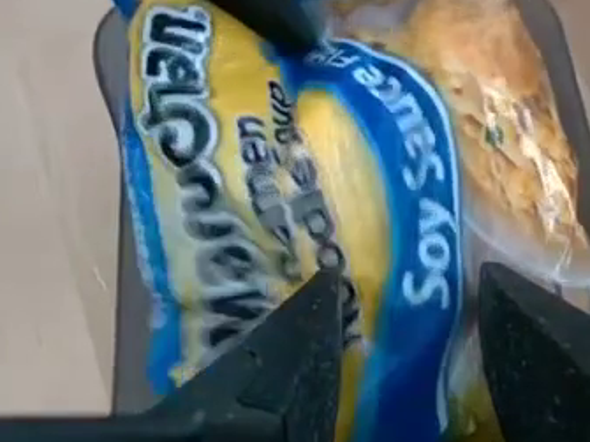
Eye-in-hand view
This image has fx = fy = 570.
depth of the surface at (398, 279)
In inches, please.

approximately 4.4 in

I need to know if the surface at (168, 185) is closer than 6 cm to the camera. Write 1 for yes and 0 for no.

0

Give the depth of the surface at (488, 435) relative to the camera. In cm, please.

approximately 11.0 cm

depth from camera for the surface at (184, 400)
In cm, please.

approximately 6.3 cm

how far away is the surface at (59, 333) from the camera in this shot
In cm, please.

approximately 23.2 cm

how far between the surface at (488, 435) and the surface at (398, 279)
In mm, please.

approximately 36 mm

